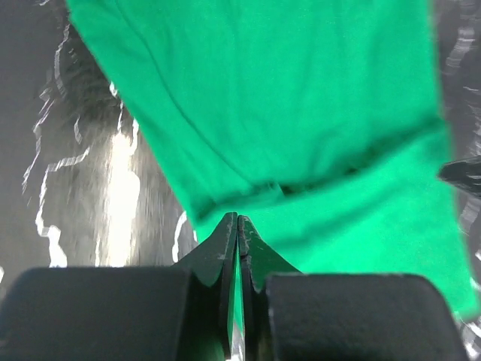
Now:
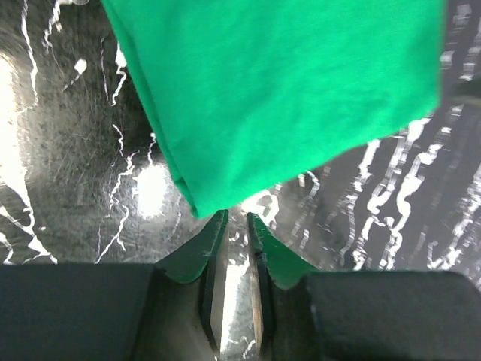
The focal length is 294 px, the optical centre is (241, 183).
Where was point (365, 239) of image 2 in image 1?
out of view
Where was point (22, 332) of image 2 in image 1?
on the gripper
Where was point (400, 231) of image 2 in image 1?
out of view
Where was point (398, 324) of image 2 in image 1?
on the gripper
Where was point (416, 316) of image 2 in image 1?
on the gripper
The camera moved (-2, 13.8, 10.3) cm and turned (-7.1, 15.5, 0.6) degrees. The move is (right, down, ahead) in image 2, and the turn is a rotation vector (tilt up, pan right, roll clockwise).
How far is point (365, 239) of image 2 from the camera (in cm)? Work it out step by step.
Same point in image 1: out of view, so can't triangulate
Estimated depth ≈ 30.2 cm
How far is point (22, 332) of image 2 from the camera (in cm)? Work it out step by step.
Same point in image 1: it moves with the camera, so can't triangulate
Estimated depth ≈ 3.0 cm
